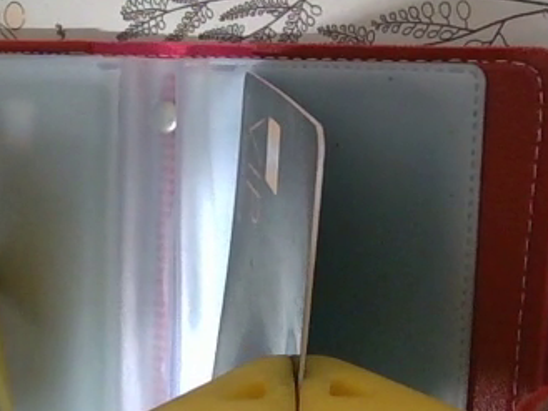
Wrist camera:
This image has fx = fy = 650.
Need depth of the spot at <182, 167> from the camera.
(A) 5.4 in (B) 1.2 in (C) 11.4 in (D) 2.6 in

A

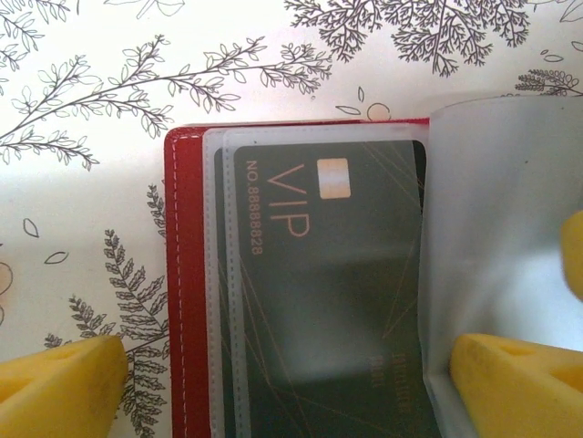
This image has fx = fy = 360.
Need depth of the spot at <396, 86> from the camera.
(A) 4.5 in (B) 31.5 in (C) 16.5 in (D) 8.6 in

A

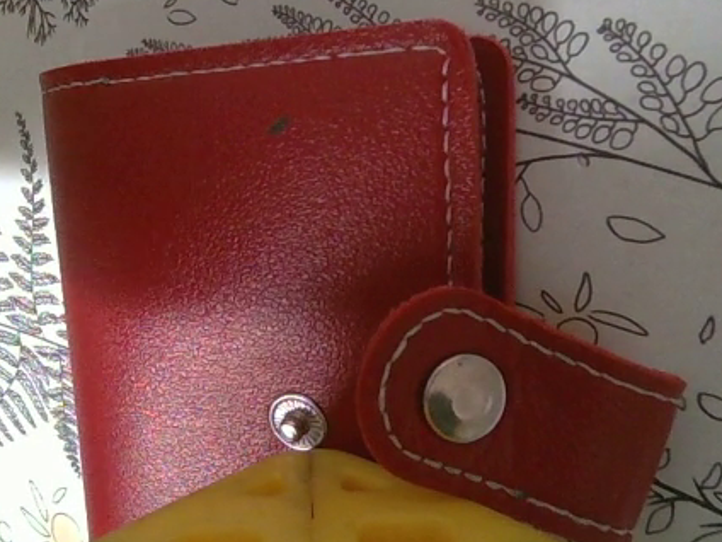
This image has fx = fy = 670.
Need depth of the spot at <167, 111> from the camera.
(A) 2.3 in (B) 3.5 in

B

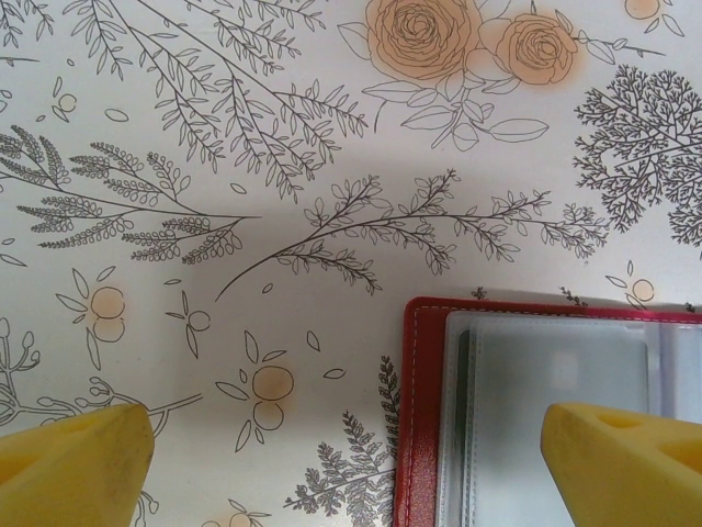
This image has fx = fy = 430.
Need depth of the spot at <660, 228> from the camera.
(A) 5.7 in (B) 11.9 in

A

